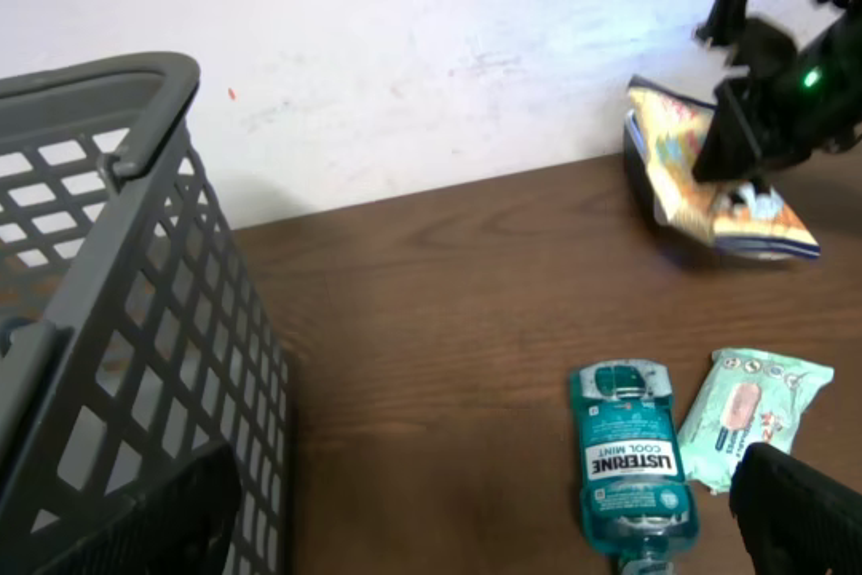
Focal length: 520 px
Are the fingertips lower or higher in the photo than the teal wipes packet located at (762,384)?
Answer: Lower.
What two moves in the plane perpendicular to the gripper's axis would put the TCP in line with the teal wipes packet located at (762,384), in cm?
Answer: Right: 20.3 cm; down: 15.4 cm.
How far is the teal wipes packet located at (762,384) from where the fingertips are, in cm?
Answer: 34.6 cm.
